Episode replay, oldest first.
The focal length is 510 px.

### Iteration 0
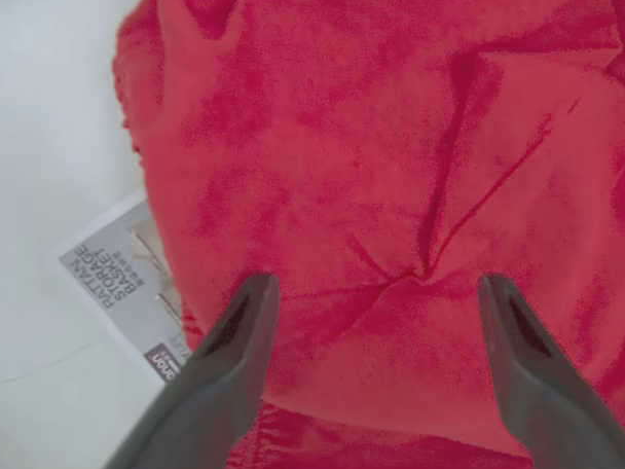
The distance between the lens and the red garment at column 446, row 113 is 12.1 centimetres.
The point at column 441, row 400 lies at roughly 11.5 centimetres from the camera.

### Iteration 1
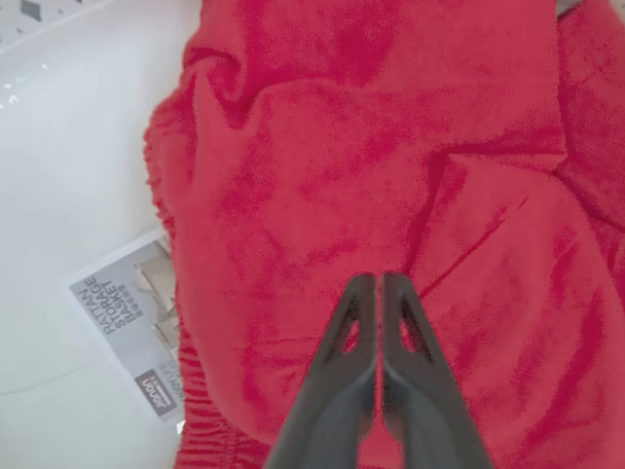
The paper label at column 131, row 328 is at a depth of 16.5 centimetres.
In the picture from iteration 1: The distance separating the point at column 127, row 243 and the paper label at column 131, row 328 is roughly 2.7 centimetres.
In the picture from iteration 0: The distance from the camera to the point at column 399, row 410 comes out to 11.7 centimetres.
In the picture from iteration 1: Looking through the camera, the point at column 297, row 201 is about 13.3 centimetres away.
